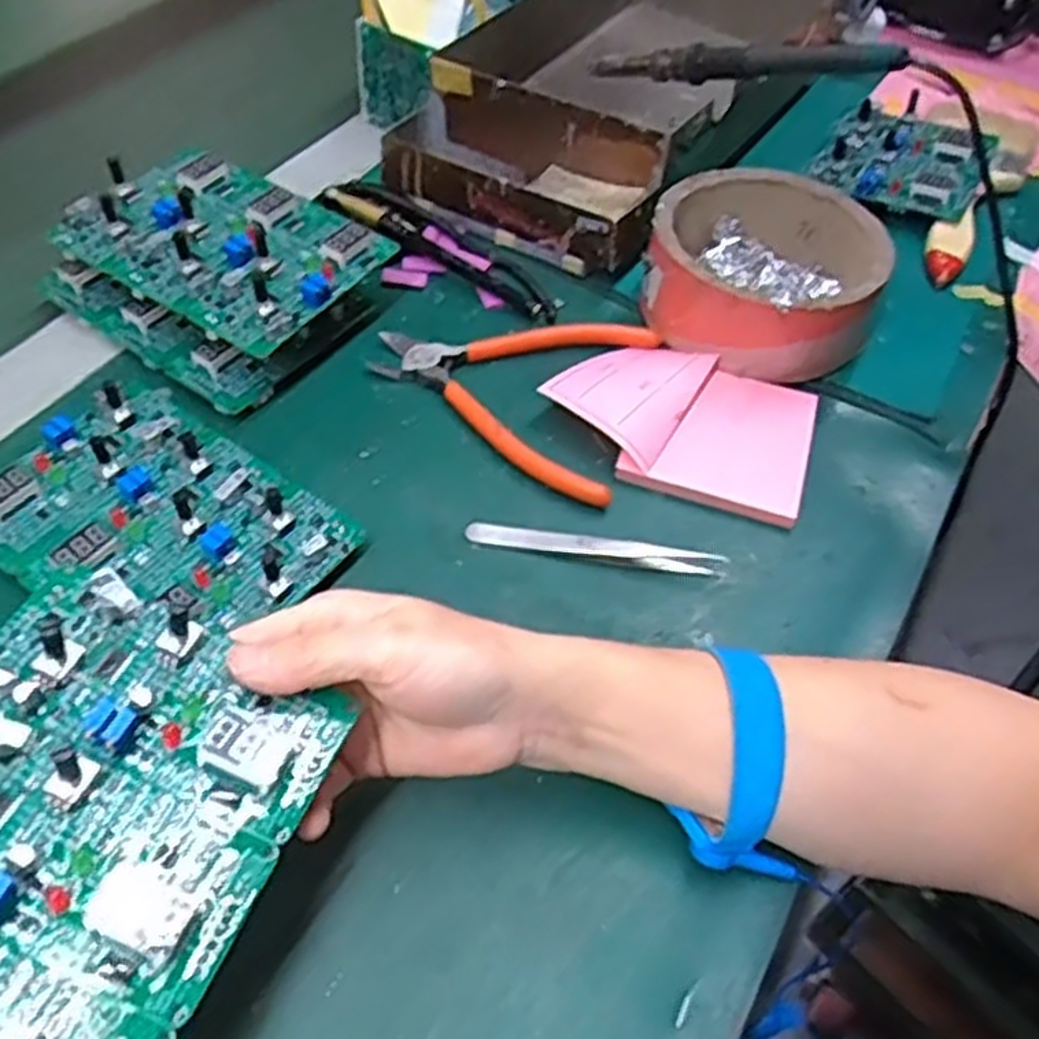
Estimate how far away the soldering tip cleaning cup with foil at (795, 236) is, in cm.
51.1
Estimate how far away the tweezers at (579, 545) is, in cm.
42.0
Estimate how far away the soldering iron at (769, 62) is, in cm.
54.9
